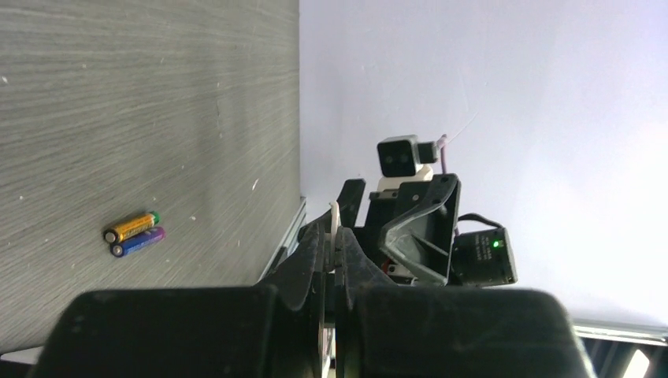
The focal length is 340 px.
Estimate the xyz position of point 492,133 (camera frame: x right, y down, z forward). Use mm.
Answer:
(340, -121, 725)

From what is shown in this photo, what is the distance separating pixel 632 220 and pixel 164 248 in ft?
3.131

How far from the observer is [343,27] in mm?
673

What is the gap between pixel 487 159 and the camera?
746 mm

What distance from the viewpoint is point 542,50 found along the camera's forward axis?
2.164 ft

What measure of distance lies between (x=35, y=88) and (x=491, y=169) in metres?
0.771

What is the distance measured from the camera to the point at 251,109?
443mm

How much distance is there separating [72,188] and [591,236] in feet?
3.172

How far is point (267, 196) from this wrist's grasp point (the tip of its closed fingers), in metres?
0.399

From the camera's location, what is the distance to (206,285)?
1.147 feet

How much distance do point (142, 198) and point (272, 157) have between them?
0.312 m

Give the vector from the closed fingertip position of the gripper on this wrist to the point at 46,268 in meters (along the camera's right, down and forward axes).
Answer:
(-0.145, 0.022, 0.023)

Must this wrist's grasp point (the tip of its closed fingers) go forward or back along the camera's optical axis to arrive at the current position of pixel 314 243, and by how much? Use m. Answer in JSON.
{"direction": "back", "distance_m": 0.035}

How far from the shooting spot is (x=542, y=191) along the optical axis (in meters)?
0.762

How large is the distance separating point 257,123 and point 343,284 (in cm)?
42.0

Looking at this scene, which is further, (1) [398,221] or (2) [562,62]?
(2) [562,62]

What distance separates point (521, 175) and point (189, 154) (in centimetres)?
70.7

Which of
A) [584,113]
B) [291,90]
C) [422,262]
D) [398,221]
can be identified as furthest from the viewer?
[584,113]

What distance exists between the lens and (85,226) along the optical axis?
0.640 ft

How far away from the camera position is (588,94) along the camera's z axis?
680mm

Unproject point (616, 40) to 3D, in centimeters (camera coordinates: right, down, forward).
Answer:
(53.8, -28.5, 64.2)

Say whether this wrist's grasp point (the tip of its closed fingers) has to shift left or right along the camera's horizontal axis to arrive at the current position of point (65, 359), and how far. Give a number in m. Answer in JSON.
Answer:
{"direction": "left", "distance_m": 0.020}

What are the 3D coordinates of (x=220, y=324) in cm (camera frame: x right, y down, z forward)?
(-1.1, 1.3, 3.2)

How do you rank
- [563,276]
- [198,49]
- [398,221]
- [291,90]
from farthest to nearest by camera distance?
[563,276]
[291,90]
[198,49]
[398,221]

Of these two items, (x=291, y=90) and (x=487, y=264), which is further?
(x=291, y=90)

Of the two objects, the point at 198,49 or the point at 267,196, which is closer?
the point at 198,49

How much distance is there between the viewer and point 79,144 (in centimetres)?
18.7
